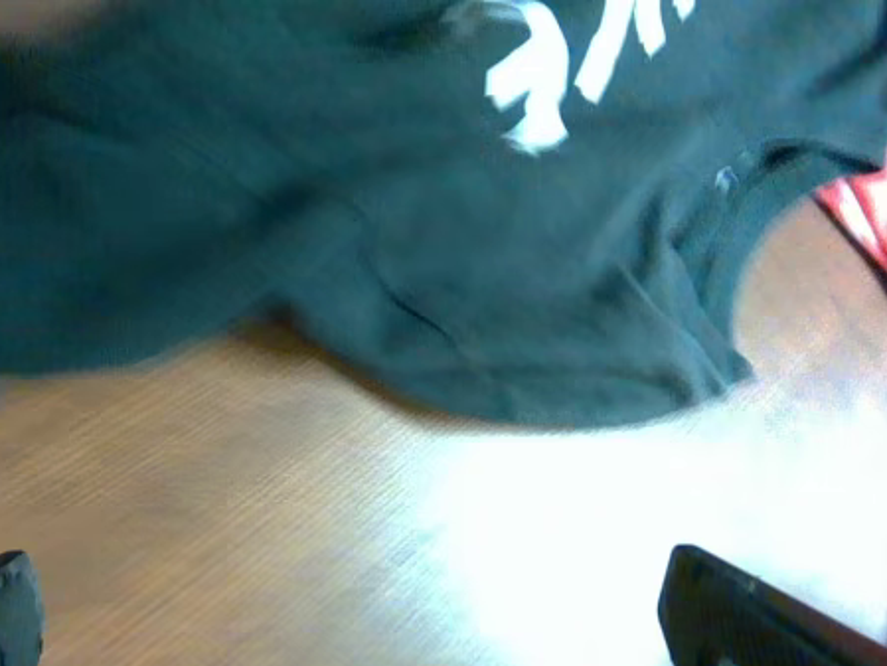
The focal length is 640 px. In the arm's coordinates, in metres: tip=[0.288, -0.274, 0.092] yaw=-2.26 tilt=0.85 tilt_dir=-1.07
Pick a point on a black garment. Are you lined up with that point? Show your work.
Black garment: at (180, 174)
Where the gripper would land, going straight down: (210, 574)
Offset right in the picture ~ -0.023 m
Offset up in the picture ~ 0.110 m
Picture right, in the arm's axes = (cos(yaw), sin(yaw)) = (cos(-2.26), sin(-2.26)) = (-0.636, -0.772)
Picture up, in the arm's axes = (-sin(yaw), cos(yaw)) = (0.772, -0.636)
Move = offset right * picture right + offset up * picture up = -0.023 * (-0.636, -0.772) + 0.110 * (0.772, -0.636) = (0.100, -0.052) m
Goal = tip + move = (0.288, -0.274) + (0.100, -0.052) = (0.388, -0.326) m
Length of the move = sqrt(0.100**2 + (-0.052)**2) = 0.113 m
Lined up (within 0.02 m)? 0.113 >= 0.02, so no
